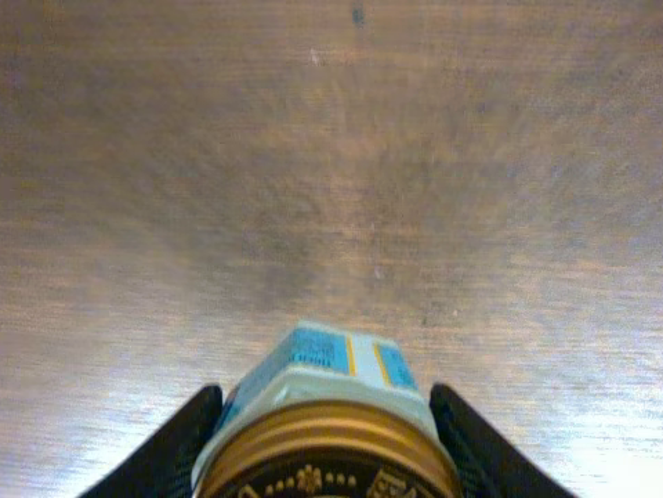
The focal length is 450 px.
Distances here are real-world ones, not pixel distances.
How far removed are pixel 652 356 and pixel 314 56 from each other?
13.3cm

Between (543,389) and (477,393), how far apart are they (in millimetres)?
20

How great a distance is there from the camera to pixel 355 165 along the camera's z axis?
0.13 m

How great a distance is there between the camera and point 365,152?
0.437 ft

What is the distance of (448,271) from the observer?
0.14 metres

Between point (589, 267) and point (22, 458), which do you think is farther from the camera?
point (22, 458)

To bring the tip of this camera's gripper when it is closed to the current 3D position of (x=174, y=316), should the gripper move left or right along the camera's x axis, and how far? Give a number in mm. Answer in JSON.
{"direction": "left", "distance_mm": 51}

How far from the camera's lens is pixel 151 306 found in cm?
14.9

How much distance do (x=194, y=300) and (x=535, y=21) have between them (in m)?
0.13

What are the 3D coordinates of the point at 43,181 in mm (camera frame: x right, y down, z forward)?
(-96, -22, 148)

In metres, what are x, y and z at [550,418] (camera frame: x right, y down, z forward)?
(0.068, 0.052, 0.138)

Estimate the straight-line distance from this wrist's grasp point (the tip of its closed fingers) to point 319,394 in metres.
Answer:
0.03

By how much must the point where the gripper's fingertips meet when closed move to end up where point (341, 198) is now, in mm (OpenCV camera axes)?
(4, -49, 41)

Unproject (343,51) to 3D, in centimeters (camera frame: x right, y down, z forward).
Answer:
(0.3, -5.7, 13.0)

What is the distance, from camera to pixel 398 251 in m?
0.14

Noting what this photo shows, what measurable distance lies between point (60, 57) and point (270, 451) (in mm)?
142

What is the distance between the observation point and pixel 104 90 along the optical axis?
0.461ft

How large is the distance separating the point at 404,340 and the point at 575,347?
5.1 centimetres

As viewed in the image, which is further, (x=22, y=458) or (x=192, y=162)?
(x=22, y=458)

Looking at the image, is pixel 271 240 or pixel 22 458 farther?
pixel 22 458

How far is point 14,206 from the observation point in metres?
0.15

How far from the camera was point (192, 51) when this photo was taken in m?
0.14

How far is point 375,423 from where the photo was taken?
6.4 cm

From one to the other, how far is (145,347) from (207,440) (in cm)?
8.1

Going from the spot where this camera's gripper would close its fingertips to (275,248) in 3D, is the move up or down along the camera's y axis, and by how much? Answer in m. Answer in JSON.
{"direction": "up", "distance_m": 0.034}
